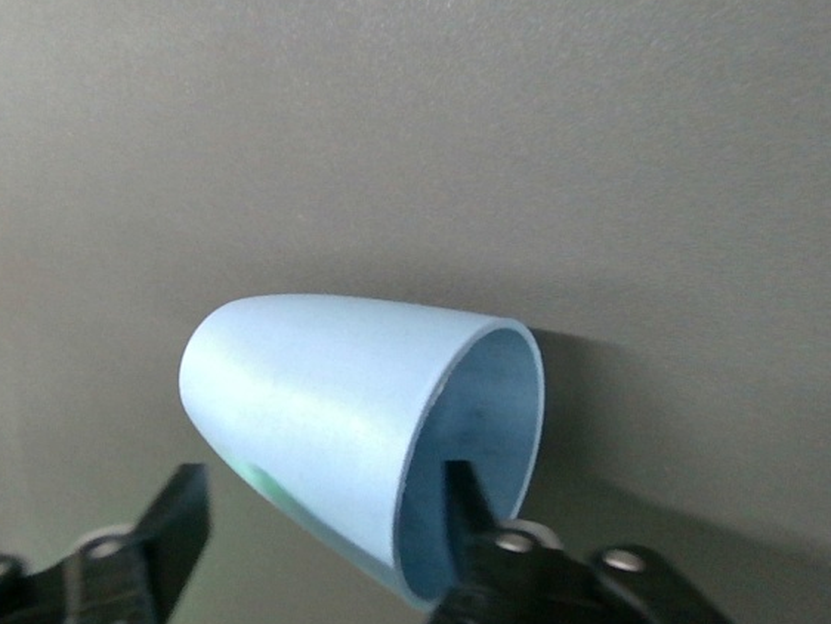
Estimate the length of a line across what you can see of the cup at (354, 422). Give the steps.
Actual size ≈ 6.7 cm
Endpoints: (289, 515), (437, 308)
Size in the image = √((437 − 289)² + (515 − 308)²) = 254 px
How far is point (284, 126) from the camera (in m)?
0.223
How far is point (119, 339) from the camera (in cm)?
32.0
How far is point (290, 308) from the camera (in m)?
0.180
